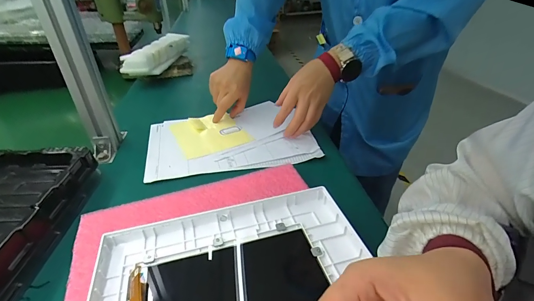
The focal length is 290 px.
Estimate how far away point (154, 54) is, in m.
0.88
